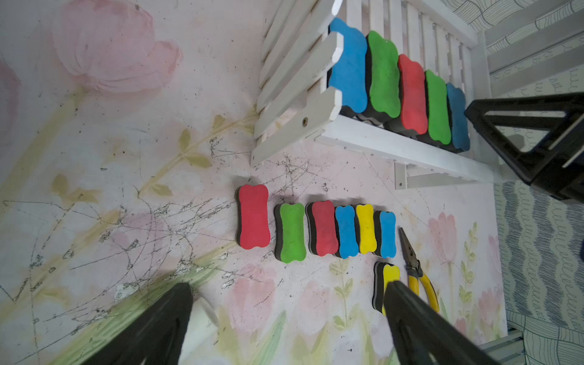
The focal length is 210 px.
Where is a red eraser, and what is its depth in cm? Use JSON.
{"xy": [252, 195], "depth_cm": 24.7}
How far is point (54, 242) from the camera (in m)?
0.184
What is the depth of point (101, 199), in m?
0.202
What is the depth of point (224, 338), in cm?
23.4
